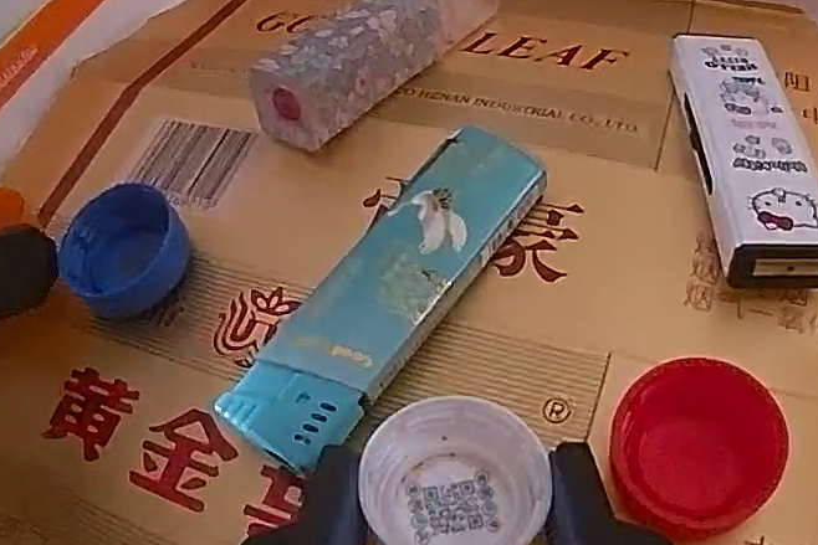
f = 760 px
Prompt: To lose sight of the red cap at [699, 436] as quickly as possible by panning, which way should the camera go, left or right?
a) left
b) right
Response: a)

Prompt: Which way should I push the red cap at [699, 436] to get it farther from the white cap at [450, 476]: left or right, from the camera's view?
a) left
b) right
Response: b)

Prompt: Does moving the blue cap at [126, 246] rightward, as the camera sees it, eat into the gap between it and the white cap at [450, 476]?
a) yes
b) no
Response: a)

